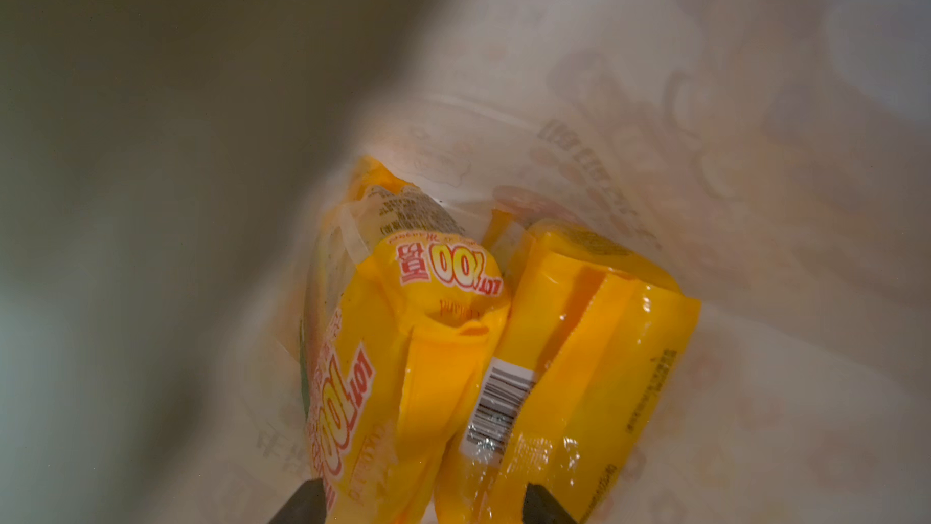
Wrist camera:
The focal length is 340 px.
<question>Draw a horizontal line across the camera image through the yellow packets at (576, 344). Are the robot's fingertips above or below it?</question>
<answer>below</answer>
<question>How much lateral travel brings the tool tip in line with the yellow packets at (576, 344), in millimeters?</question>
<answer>right 55 millimeters</answer>
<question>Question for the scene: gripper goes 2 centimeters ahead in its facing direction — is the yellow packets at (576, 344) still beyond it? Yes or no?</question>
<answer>yes</answer>
